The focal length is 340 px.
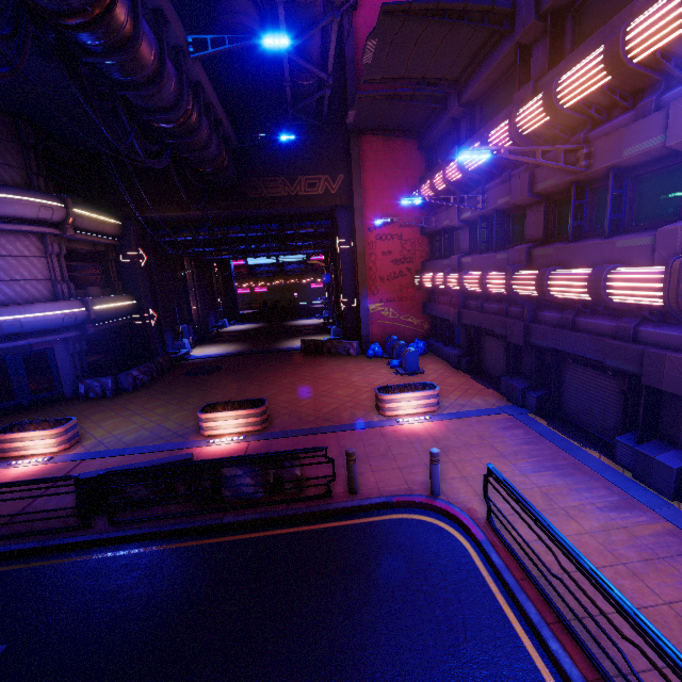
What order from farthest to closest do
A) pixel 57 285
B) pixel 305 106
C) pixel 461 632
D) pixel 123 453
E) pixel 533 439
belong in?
pixel 305 106
pixel 57 285
pixel 123 453
pixel 533 439
pixel 461 632

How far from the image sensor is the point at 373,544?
21.9 feet

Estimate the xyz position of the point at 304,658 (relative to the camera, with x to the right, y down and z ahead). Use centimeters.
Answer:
(-51, 442, 475)

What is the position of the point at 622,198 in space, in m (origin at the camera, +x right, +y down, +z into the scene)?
(6.66, -3.36, 8.06)

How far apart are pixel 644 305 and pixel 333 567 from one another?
8284 millimetres

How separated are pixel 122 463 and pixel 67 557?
344 centimetres

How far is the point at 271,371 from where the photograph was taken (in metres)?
18.9

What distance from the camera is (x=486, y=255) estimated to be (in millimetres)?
13414

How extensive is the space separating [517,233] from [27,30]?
14.2 m

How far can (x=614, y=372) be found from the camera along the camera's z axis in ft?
28.5

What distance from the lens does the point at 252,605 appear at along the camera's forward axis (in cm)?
557

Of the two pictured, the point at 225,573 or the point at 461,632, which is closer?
the point at 461,632

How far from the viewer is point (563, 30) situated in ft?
31.0

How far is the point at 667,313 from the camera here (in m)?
6.69

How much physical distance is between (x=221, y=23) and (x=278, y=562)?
23.1 metres

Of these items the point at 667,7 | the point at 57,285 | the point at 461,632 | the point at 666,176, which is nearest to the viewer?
the point at 461,632

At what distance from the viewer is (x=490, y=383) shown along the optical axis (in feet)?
47.6

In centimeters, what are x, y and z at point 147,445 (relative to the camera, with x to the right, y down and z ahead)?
(-623, 338, 1098)

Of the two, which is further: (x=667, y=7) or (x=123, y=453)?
(x=123, y=453)

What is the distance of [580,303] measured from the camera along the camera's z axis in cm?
909

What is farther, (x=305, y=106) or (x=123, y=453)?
(x=305, y=106)

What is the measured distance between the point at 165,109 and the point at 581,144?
1227 centimetres

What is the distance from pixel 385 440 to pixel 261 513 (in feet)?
13.9
